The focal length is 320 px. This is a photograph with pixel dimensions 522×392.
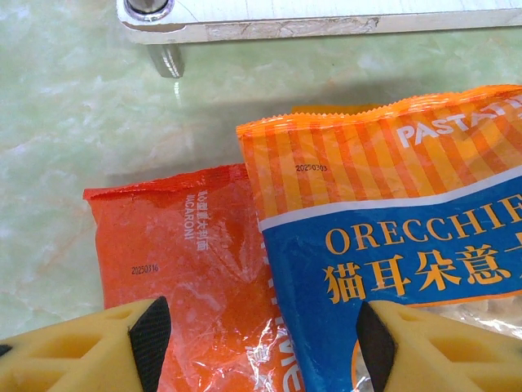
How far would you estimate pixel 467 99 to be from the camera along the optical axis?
16.8cm

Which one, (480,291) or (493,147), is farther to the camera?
(493,147)

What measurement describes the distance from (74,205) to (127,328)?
7.55 inches

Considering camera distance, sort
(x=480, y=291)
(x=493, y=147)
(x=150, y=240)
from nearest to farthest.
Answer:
(x=480, y=291) → (x=493, y=147) → (x=150, y=240)

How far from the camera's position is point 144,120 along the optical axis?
25.2 cm

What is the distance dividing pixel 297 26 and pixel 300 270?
165mm

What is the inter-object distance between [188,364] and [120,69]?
0.230 metres

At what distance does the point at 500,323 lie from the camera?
0.131 meters

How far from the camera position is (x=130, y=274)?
17.1cm

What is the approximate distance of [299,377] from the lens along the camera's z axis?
0.152 meters

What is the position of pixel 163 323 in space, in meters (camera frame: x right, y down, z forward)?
(-0.027, 0.036, 0.089)

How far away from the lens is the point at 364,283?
0.440ft

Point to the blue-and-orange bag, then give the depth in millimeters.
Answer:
(392,245), 136 millimeters

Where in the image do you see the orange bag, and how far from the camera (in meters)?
(188, 262), 0.170 meters

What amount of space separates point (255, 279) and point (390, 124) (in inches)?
4.32

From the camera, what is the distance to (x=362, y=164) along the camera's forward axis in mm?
164

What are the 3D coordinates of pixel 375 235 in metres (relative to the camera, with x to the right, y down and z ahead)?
(0.050, 0.017, 0.139)

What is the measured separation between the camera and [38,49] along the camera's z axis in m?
0.264

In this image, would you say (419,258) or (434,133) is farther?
(434,133)
